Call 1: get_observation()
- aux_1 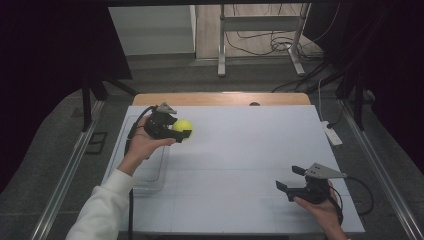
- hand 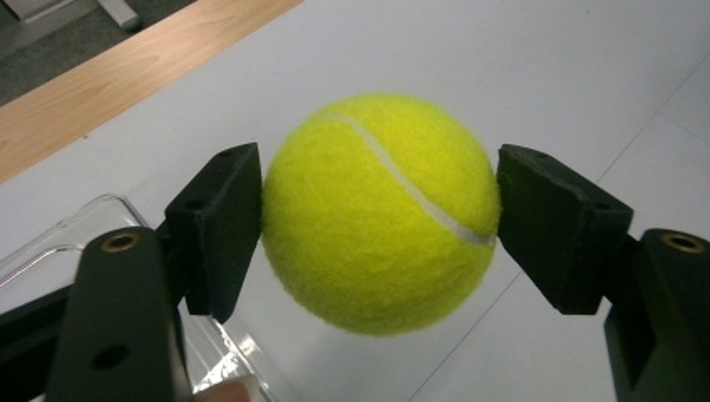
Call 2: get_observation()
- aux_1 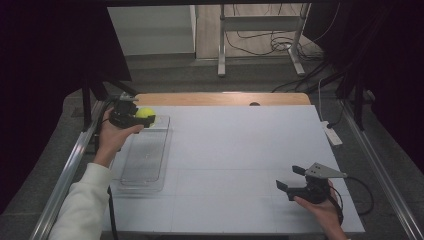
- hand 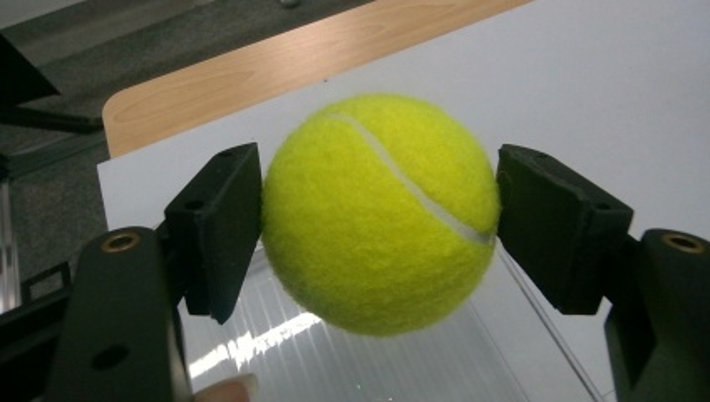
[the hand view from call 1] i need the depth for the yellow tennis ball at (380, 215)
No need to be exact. Estimated at 0.07 metres.
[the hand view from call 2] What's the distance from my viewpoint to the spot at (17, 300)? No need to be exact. Close to 0.94 metres.
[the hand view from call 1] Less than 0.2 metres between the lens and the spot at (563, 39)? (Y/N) N
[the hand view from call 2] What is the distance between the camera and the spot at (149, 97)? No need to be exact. 0.35 metres from the camera.
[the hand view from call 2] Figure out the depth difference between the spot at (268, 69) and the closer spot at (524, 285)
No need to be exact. I'd say 0.12 metres.
